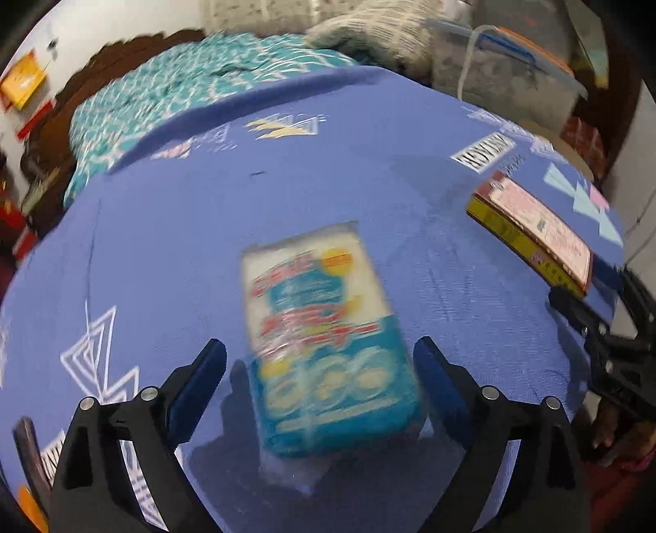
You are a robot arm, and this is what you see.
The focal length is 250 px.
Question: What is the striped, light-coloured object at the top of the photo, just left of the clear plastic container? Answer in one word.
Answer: Pillow

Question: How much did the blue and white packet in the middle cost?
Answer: Can't tell from the photo.

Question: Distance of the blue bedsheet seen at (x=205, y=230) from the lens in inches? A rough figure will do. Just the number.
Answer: 7

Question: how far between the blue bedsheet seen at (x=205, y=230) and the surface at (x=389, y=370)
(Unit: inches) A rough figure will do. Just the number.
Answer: 7

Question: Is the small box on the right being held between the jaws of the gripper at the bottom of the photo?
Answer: No, it is lying on the blue fabric.

